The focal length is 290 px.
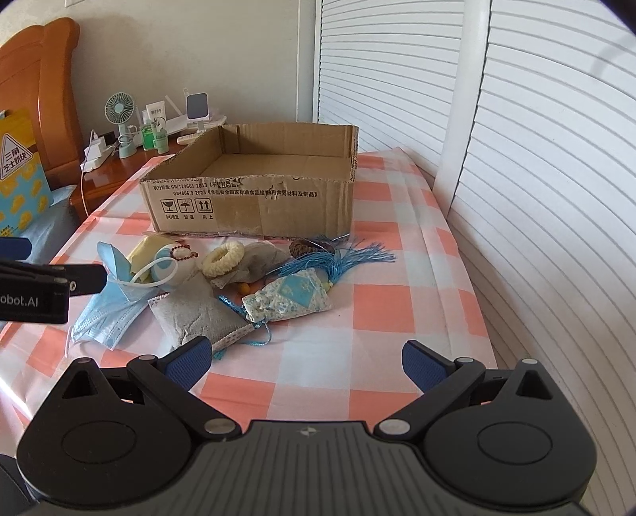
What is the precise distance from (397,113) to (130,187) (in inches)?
22.37

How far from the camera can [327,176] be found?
0.440 m

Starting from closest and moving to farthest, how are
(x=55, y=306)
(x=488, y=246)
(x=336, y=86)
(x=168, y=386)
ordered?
1. (x=168, y=386)
2. (x=55, y=306)
3. (x=488, y=246)
4. (x=336, y=86)

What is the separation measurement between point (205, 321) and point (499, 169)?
0.396 meters

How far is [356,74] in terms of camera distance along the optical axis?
67.4 cm

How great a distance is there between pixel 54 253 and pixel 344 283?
703mm

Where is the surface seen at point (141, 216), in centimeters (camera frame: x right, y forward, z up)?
(-25.4, 39.7, 8.6)

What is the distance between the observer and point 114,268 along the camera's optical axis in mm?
205

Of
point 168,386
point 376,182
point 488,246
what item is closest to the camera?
point 168,386

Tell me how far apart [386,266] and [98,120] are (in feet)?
3.721

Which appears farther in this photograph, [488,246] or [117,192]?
[117,192]

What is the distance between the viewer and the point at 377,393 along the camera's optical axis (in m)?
0.207

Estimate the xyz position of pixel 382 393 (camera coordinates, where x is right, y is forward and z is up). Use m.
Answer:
(0.057, 0.206, -0.092)

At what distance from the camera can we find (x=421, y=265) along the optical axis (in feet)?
1.014

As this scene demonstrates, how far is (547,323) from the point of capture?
282 mm

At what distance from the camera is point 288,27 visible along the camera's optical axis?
0.797 meters

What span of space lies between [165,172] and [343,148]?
11.96 inches

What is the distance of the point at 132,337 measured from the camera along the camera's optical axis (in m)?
0.242

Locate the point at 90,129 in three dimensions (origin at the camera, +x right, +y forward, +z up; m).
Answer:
(-0.817, 0.796, 0.539)

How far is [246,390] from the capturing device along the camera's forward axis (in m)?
0.211

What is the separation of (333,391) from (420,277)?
156 millimetres

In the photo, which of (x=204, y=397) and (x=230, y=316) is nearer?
(x=204, y=397)

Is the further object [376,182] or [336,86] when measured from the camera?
[336,86]
